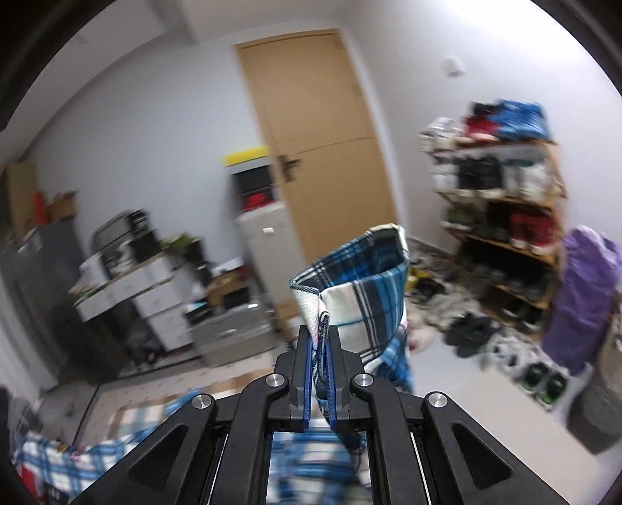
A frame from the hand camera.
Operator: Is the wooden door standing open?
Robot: No, it is closed.
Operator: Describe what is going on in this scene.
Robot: A black two-fingered gripper is holding up a piece of blue, white and black plaid cloth in a cluttered room. Behind it are a closed light-wood door, a rack full of shoes with more shoes on the floor, and a purple bag on the right. On the left are white drawers, storage boxes and a dark grey appliance or cabinet, with more plaid cloth below.
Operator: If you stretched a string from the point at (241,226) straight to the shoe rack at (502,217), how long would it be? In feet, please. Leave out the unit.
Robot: 4.1
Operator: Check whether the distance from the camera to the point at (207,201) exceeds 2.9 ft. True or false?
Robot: True
